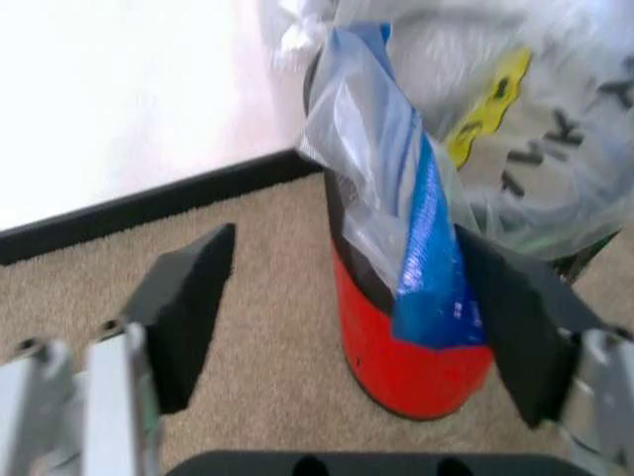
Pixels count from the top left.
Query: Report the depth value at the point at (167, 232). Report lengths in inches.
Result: Approx. 21.8 inches
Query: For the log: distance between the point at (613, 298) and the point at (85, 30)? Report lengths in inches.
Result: Approx. 28.8 inches
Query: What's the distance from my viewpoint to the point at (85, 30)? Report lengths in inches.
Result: Approx. 15.7 inches
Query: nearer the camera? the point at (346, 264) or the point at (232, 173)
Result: The point at (346, 264)
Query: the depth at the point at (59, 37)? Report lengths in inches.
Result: Approx. 15.6 inches
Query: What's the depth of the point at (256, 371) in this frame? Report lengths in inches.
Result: Approx. 16.4 inches
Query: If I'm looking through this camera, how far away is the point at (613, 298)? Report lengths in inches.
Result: Approx. 16.7 inches
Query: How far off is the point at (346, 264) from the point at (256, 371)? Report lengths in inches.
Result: Approx. 8.0 inches
